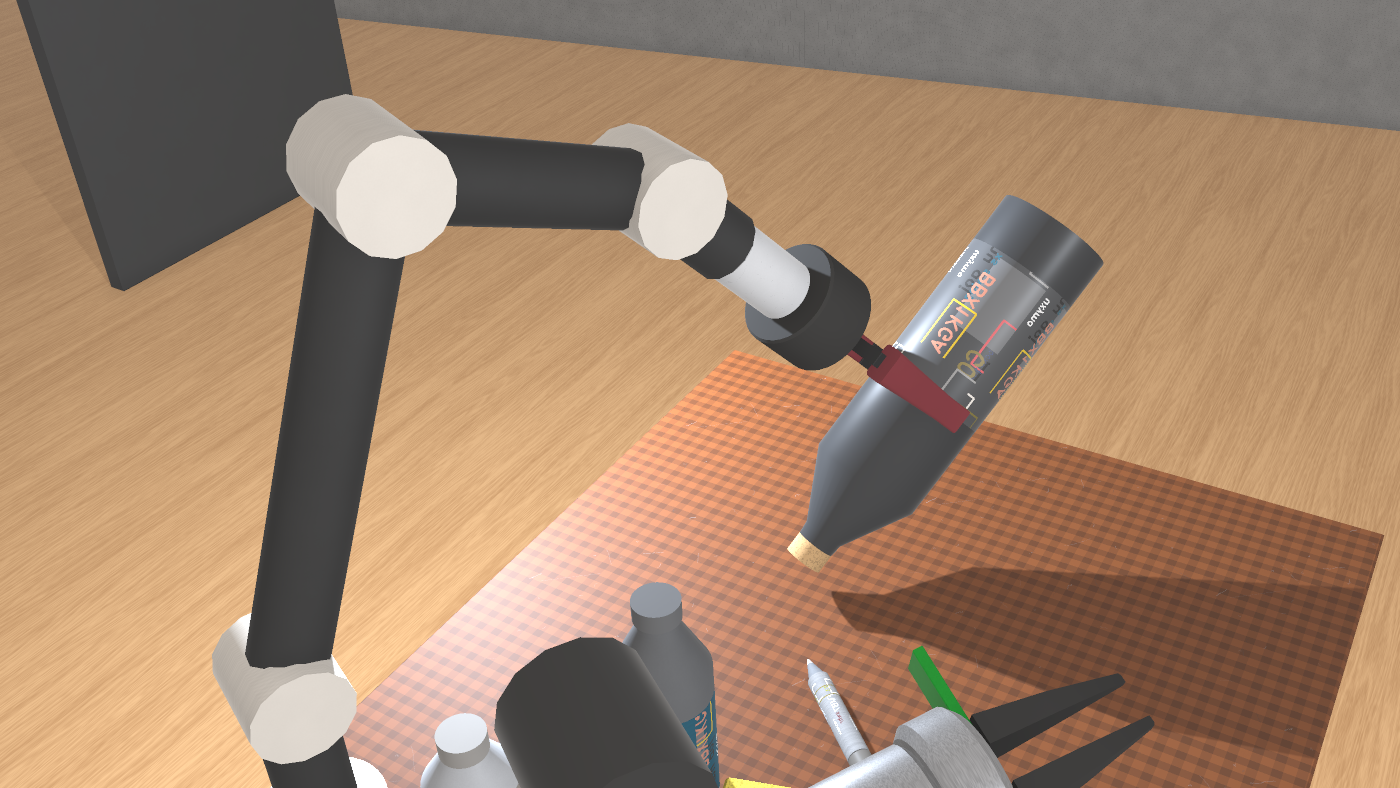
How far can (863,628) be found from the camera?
1003 mm

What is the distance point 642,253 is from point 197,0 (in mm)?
1108

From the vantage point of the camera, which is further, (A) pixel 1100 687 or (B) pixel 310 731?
(B) pixel 310 731

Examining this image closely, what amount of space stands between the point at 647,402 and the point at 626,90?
1.575 meters

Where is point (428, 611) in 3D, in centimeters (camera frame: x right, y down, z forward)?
(-41.7, 33.4, 206.5)

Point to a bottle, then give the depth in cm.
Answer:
(961,358), 96.8 cm

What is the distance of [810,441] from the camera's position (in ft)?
3.941

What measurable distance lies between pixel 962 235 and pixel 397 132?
248.2cm

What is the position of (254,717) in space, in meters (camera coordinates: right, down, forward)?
(-0.246, 0.179, 0.743)

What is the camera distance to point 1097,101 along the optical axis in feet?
11.797

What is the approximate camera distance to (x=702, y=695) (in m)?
0.795

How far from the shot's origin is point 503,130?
11.857 ft

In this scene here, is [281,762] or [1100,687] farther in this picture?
[281,762]

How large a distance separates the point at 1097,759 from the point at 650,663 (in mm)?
267

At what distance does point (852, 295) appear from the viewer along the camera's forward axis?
0.892 metres

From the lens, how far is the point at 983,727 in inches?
24.43

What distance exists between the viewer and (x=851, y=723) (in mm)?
908

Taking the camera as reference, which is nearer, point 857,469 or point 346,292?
point 346,292
